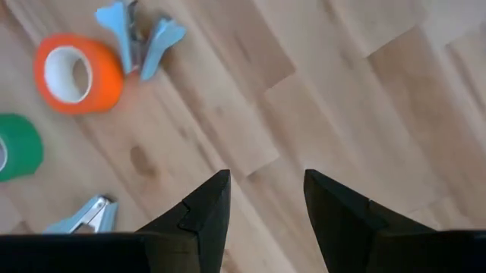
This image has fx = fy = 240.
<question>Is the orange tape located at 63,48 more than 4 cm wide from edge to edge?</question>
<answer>yes</answer>
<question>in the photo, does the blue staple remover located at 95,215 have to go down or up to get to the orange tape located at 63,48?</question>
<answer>up</answer>
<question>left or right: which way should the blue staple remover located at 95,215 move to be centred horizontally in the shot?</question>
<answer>right</answer>
